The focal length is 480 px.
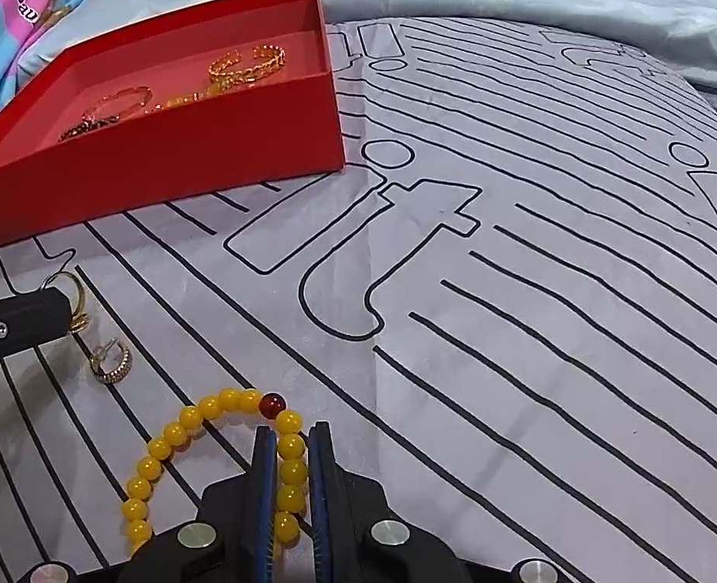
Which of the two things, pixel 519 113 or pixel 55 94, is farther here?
pixel 55 94

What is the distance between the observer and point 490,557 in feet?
0.36

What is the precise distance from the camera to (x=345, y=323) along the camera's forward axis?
0.17m

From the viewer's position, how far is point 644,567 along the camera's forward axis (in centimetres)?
10.0

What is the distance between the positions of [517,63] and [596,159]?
0.13 metres

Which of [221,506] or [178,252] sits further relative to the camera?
[178,252]

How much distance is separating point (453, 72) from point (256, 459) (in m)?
0.28

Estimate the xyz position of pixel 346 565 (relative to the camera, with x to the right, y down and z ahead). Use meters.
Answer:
(-0.001, 0.046, 0.072)

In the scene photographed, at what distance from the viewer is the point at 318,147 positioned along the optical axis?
210 millimetres

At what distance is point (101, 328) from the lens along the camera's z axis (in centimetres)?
17.5

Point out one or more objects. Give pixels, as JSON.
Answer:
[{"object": "yellow bead bracelet", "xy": [207, 416]}, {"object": "earring", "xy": [76, 296]}]

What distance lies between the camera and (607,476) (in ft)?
0.39

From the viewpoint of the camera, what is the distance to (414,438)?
0.443 ft

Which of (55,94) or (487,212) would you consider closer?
(487,212)

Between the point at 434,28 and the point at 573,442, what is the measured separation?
0.34m

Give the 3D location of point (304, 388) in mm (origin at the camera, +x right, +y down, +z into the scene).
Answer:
(-17, 31, 150)

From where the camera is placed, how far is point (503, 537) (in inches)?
4.44
